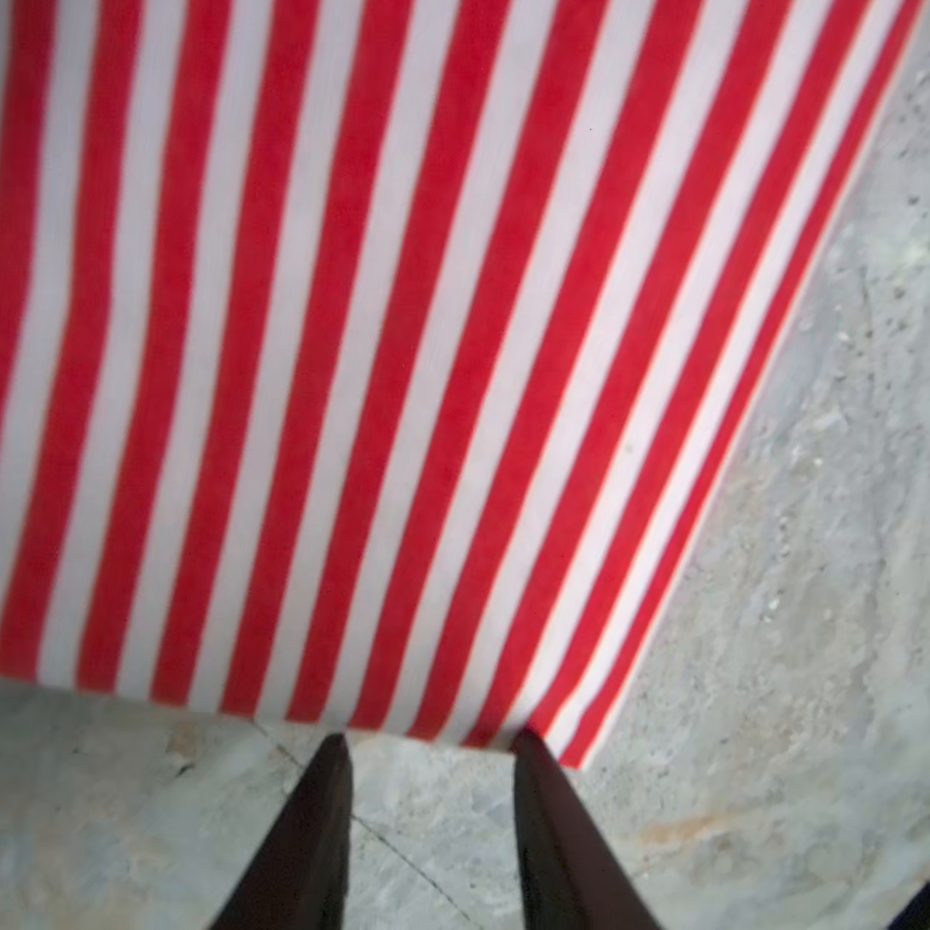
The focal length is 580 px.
Question: With depth held fixed, what translation aligns the gripper with the striped cloth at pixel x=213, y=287? Answer in cm. Use signs: + is right and up.
Answer: [-3, 7]

Question: How far past the fingertips, in the pointing direction, is the striped cloth? Answer in cm.
Answer: 2

